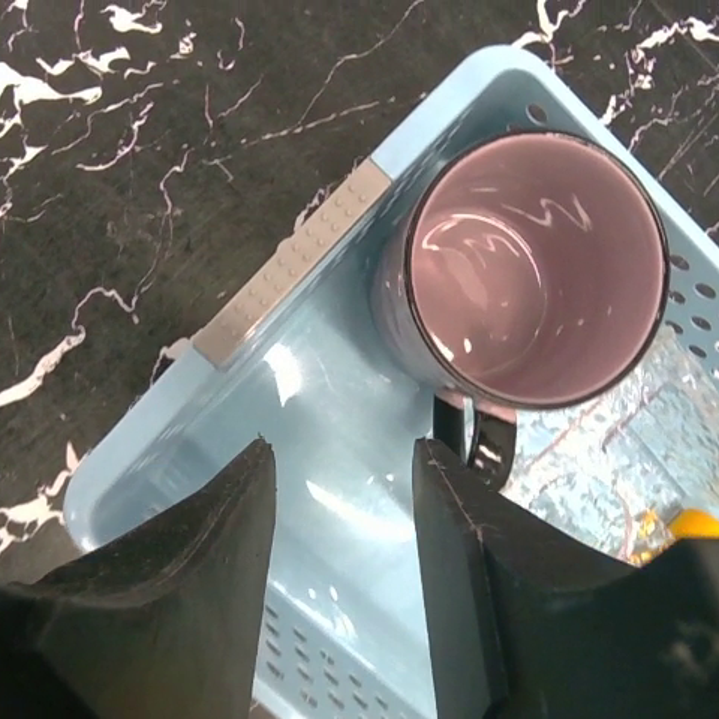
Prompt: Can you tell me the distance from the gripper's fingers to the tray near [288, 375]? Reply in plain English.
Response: Around 133 mm, I'd say.

